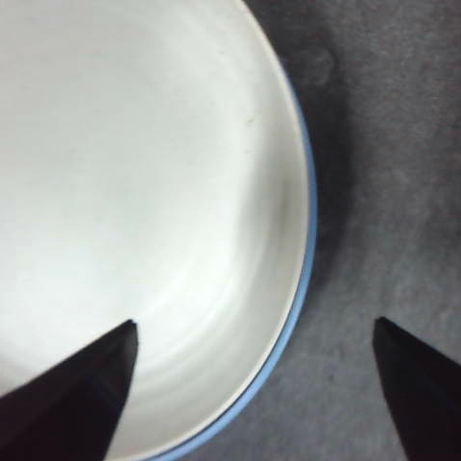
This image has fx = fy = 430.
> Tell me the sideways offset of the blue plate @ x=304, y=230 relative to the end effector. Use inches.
0.6 right
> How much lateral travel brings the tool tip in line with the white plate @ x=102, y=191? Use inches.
2.6 left
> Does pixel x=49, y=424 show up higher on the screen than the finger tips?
no
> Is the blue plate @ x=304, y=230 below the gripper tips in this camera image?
no
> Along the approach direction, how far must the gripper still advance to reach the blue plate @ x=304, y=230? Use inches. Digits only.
1.2
